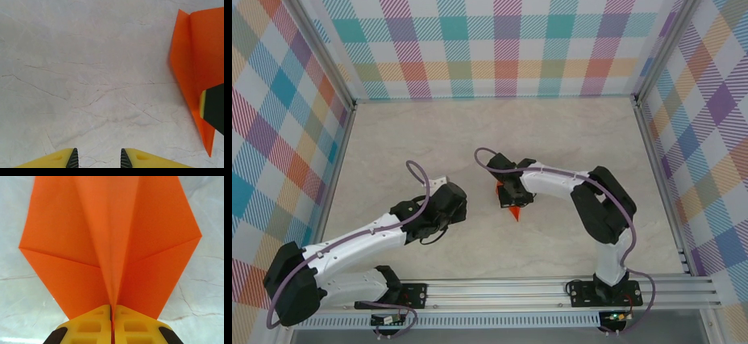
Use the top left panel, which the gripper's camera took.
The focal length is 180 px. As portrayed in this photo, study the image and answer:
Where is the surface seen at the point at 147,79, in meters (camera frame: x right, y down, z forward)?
(0.046, -0.006, 0.235)

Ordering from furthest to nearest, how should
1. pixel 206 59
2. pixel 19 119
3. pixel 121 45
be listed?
pixel 206 59, pixel 121 45, pixel 19 119

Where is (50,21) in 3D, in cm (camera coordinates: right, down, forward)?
(-7.0, -7.1, 19.8)

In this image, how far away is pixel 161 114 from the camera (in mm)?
235

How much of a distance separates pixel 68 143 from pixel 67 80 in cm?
6.9

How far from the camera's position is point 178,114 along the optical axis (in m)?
0.24

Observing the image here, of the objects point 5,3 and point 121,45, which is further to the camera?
point 121,45

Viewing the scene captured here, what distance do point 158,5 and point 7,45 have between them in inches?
8.10

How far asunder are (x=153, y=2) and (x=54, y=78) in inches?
6.87

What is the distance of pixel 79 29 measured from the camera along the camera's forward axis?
0.21 meters

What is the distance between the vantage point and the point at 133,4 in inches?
9.63

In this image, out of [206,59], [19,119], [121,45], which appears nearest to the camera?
[19,119]

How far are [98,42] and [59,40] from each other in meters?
0.05

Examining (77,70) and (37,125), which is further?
(77,70)

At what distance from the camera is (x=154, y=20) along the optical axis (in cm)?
25.4

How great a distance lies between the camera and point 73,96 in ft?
0.64

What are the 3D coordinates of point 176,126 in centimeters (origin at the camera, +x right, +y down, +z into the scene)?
(8.6, 5.7, 24.1)

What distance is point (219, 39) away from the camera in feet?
0.79

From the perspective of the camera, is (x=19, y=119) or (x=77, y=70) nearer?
(x=19, y=119)

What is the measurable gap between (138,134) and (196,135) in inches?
3.58

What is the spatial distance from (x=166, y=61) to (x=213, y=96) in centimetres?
7.4

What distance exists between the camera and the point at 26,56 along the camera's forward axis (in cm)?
18.2

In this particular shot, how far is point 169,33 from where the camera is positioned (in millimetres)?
261
